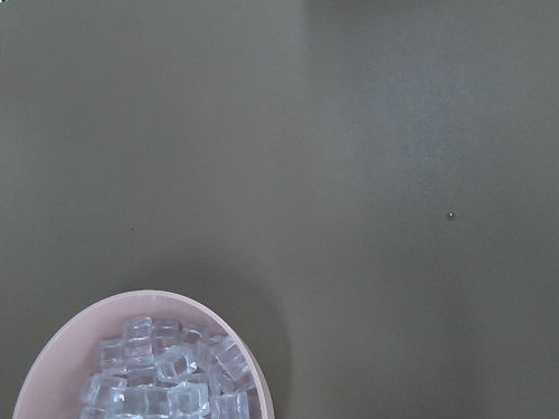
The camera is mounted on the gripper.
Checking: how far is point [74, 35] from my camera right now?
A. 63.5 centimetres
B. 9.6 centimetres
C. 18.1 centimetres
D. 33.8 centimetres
A
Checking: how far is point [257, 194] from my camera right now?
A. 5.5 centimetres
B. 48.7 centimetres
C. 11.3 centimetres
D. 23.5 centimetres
B
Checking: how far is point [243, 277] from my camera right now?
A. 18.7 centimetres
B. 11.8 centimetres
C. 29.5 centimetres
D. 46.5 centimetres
D
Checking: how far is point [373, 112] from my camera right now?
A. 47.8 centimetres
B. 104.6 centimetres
A
